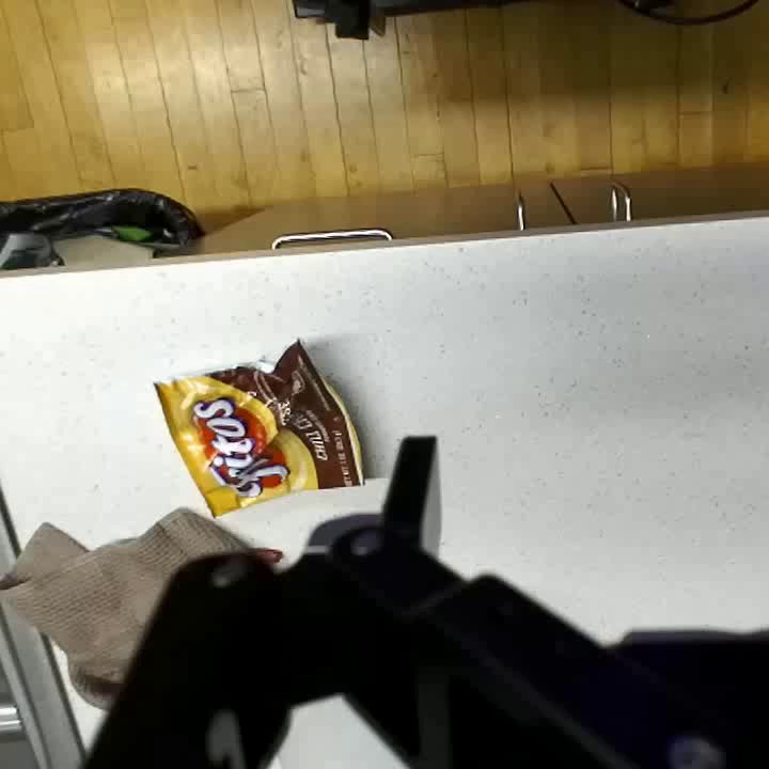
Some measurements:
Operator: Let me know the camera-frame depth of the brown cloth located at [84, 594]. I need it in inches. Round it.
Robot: About 23 in
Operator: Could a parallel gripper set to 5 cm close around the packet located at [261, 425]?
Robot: No
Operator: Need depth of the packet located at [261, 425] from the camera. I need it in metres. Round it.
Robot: About 0.55 m
